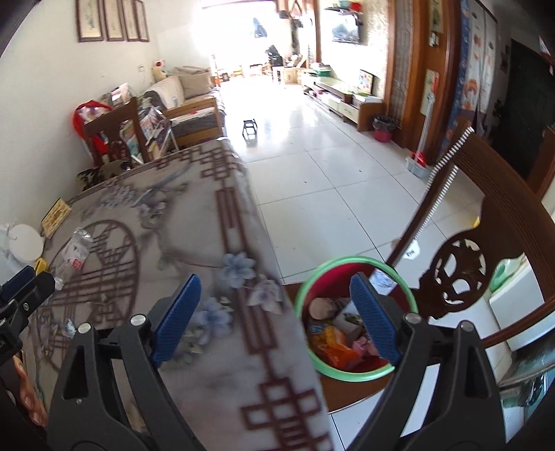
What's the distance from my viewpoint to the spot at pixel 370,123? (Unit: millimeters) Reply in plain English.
The estimated depth of the spot at pixel 370,123 from the camera is 2165 millimeters.

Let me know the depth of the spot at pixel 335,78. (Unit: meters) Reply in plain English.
The range from the camera to the spot at pixel 335,78 is 2.781 meters.

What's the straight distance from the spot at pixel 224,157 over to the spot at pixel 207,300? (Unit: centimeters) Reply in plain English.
Going straight from the spot at pixel 224,157 to the spot at pixel 207,300 covers 40.5 centimeters.

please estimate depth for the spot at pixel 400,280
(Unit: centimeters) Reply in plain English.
The spot at pixel 400,280 sits 36.1 centimeters from the camera.

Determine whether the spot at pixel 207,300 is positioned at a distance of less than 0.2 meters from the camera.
No.

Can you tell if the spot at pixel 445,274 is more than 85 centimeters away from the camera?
No.

